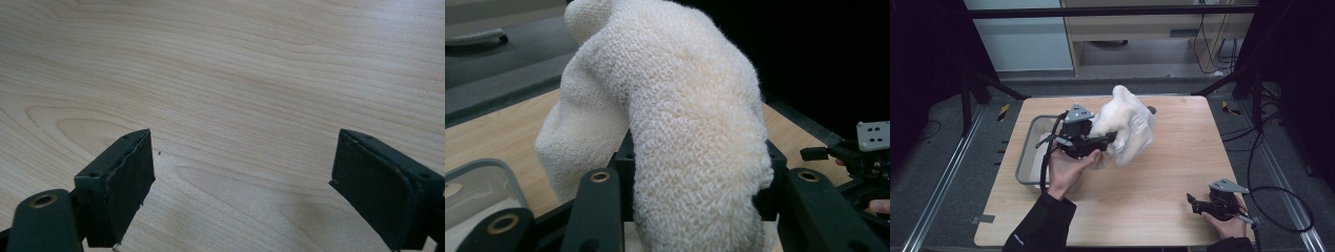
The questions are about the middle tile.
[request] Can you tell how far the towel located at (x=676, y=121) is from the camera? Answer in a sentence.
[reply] In this image, the depth of the towel located at (x=676, y=121) is roughly 78 mm.
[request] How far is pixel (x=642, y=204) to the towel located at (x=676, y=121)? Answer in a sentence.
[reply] As the crow flies, pixel (x=642, y=204) to the towel located at (x=676, y=121) is 30 mm.
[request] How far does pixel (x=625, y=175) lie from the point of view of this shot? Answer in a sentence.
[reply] Along the camera's viewing axis, pixel (x=625, y=175) is 80 mm out.
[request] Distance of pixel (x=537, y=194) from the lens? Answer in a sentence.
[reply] Relative to the camera, pixel (x=537, y=194) sits at a depth of 342 mm.
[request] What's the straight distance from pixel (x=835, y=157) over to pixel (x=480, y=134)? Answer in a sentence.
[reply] Measured point to point, pixel (x=835, y=157) and pixel (x=480, y=134) are 612 mm apart.
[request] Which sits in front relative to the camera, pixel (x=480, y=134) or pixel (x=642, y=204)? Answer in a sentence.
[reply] In the comparison between pixel (x=480, y=134) and pixel (x=642, y=204), the closer to the camera is pixel (x=642, y=204).
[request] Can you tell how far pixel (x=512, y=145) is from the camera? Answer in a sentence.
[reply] Pixel (x=512, y=145) lies at roughly 399 mm from the camera.
